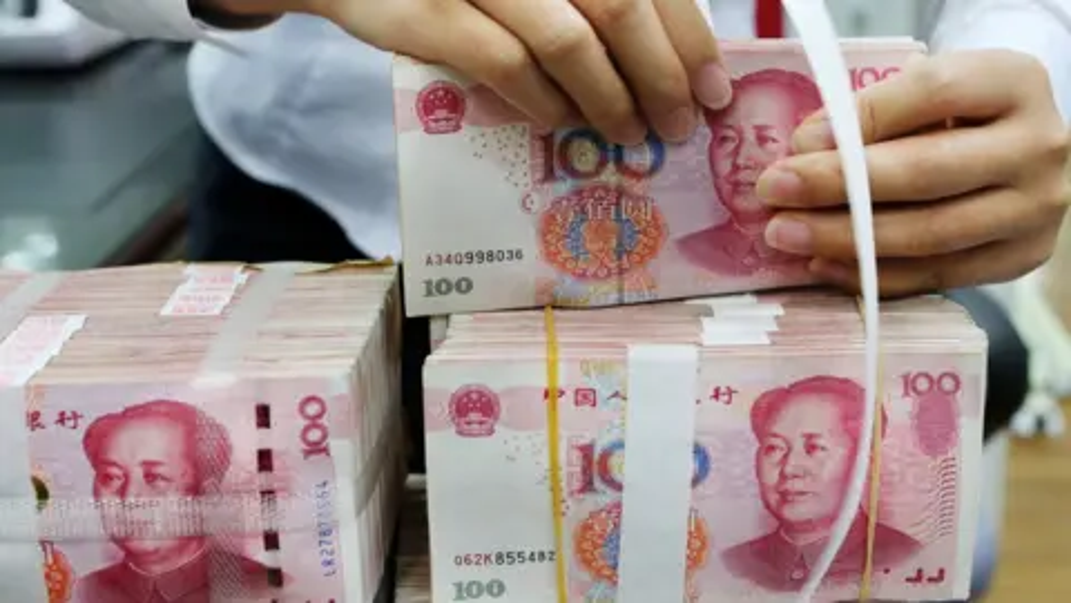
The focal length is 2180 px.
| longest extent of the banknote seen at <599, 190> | 158 millimeters |
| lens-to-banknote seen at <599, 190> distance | 630 millimeters |
